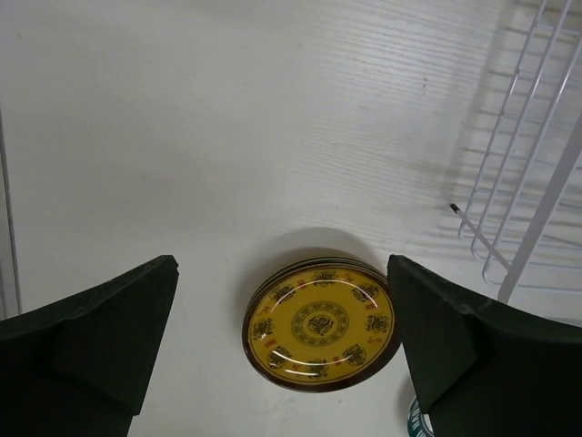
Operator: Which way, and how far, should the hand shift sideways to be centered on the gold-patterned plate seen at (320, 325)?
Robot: Right: 3.2 cm.
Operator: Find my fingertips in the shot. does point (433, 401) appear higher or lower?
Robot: Lower.
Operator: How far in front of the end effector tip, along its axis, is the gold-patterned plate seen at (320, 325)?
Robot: 5.6 cm.
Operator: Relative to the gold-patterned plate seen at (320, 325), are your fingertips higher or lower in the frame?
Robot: Higher.
